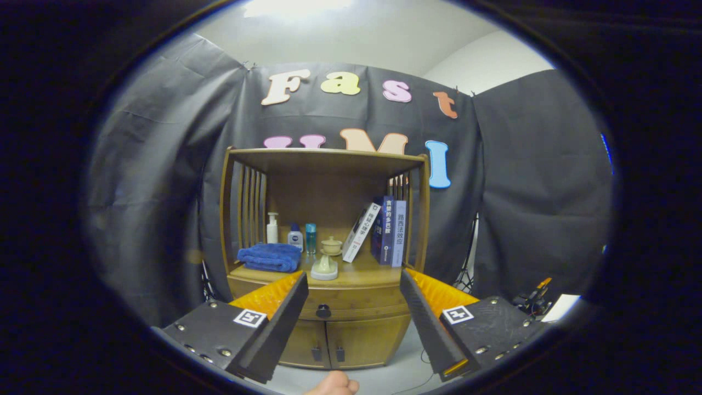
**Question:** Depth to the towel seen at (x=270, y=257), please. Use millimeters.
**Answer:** 450 millimeters, roughly.

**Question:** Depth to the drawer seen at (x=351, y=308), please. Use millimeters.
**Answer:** 403 millimeters, roughly.

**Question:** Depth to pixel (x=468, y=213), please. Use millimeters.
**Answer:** 955 millimeters, roughly.

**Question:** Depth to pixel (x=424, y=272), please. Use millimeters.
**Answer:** 918 millimeters, roughly.

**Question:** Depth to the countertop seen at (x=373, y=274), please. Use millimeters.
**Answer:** 495 millimeters, roughly.

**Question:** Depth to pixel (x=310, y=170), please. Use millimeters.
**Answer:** 656 millimeters, roughly.

